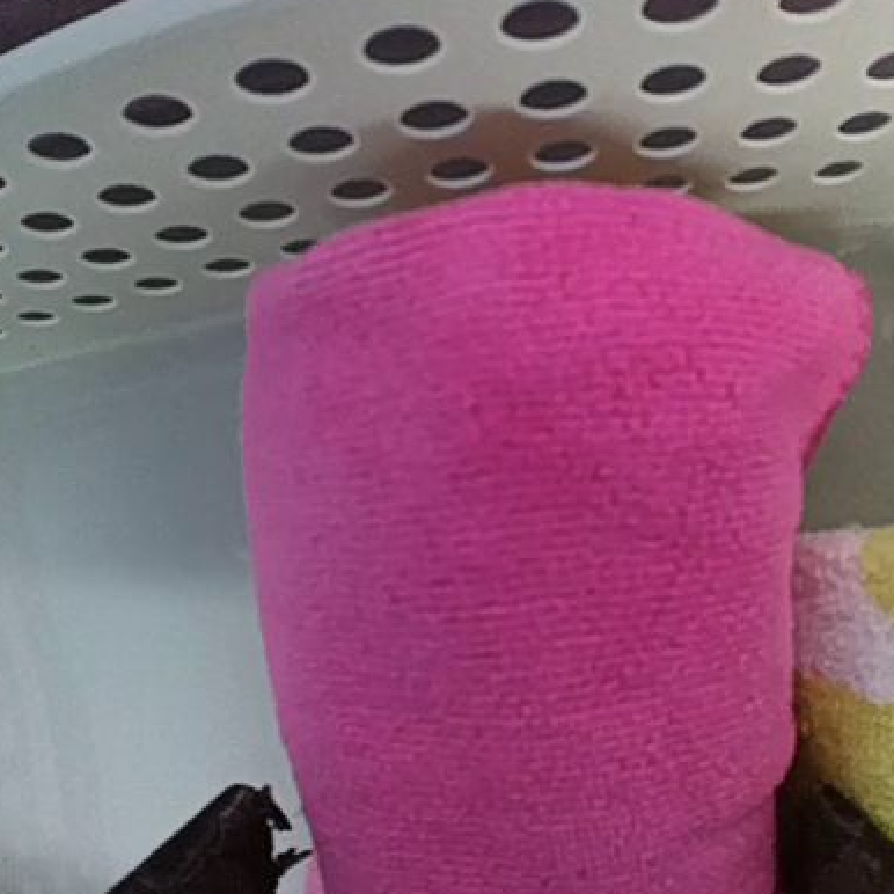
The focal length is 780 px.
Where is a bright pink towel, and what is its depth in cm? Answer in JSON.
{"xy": [540, 408], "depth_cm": 7.0}
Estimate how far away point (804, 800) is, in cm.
8.9
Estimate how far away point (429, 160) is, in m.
0.101
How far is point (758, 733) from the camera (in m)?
0.076
